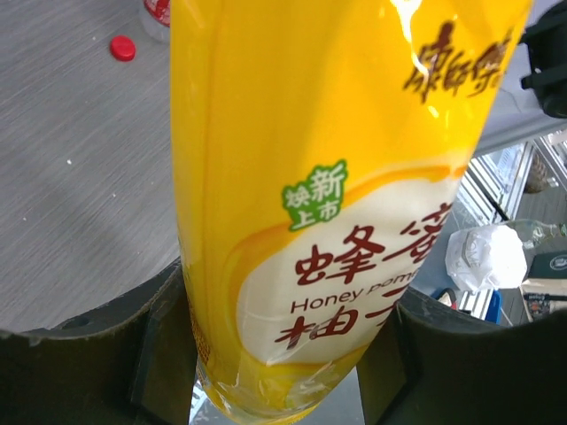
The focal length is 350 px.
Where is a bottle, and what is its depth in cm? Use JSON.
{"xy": [534, 232], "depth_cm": 70.5}
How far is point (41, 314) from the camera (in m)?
0.372
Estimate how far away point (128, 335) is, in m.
0.071
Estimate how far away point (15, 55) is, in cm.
40.3
